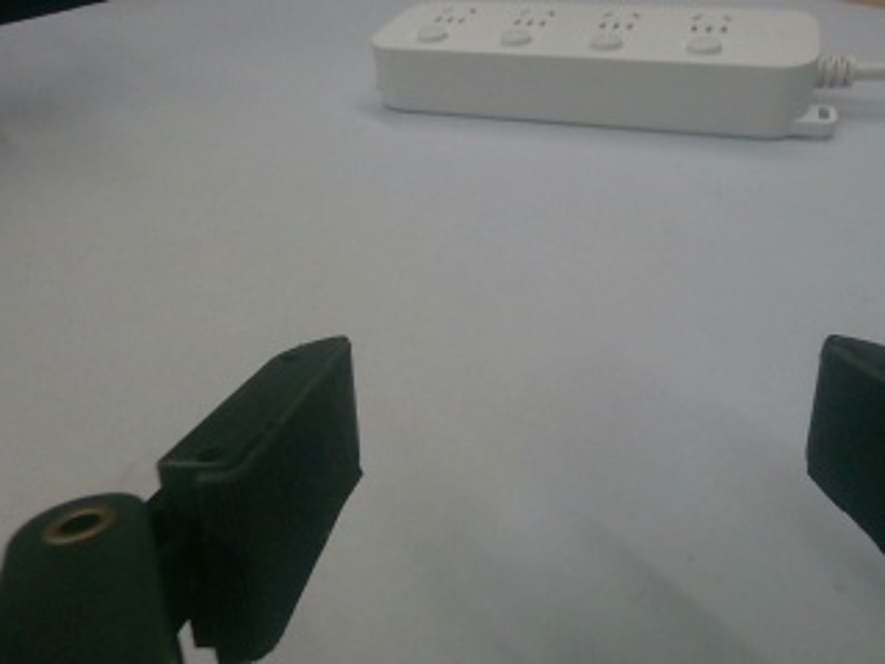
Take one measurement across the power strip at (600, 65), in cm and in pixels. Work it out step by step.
True size: about 19.1 cm
Endpoints: (376, 56), (813, 75)
Size in pixels = sqrt((813 - 376)^2 + (75 - 56)^2) = 437 px
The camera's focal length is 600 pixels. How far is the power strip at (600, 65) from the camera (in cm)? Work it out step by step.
Distance from the camera = focal length * true size / size in pixels = 600 * 19.1 / 437 = 26.2 cm
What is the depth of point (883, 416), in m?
0.080
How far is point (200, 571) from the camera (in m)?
0.062
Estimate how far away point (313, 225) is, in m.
0.233
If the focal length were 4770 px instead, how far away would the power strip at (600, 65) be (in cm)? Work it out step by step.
Distance from the camera = focal length * true size / size in pixels = 4770 * 19.1 / 437 = 208.5 cm
